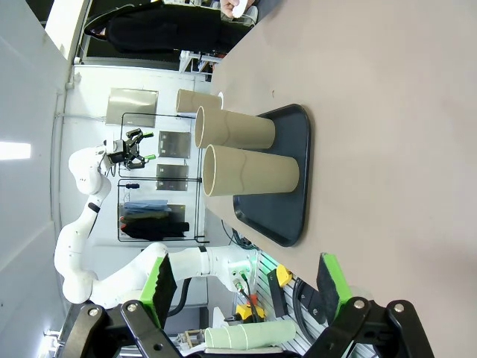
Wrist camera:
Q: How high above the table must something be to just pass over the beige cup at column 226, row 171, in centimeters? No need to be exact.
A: 16 centimeters
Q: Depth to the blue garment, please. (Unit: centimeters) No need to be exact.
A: 391 centimeters
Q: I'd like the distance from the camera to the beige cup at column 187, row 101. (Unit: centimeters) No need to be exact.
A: 89 centimeters
